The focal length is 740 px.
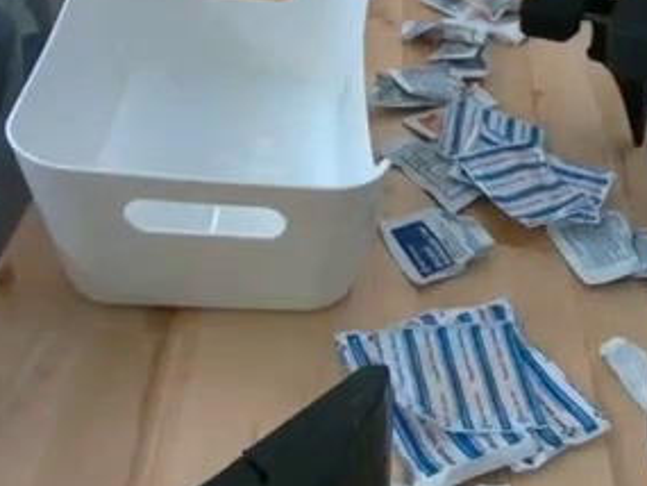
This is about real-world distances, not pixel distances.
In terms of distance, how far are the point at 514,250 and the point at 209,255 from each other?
16.0cm

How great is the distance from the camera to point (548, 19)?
0.430 metres

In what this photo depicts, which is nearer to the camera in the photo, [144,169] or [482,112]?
[144,169]

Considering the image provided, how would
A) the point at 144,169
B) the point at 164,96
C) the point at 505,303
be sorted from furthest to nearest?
1. the point at 164,96
2. the point at 144,169
3. the point at 505,303

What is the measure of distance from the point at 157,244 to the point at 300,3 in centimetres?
19.1

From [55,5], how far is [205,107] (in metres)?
0.121

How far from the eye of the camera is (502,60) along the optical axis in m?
0.512

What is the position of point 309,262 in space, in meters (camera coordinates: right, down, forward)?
(-0.004, 0.008, 0.310)

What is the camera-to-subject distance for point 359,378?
0.103 meters

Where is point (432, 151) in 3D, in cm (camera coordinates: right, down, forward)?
(6.4, -5.3, 42.3)

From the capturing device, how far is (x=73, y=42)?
0.349 m

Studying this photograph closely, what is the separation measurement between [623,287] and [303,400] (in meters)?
0.178

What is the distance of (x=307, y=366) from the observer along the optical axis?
31.8 centimetres

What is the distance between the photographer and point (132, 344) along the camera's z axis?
32.0 cm

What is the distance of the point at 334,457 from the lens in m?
0.076

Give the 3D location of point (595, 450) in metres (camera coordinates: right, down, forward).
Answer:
(0.115, 0.088, 0.294)

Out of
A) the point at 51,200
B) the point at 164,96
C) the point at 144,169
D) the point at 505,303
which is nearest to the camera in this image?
the point at 51,200

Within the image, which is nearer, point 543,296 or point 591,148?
point 543,296

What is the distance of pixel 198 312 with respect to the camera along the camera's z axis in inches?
13.15

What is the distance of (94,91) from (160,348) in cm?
14.0

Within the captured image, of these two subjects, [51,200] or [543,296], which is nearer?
[51,200]

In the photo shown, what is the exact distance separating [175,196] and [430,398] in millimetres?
129

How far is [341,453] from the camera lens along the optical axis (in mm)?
77
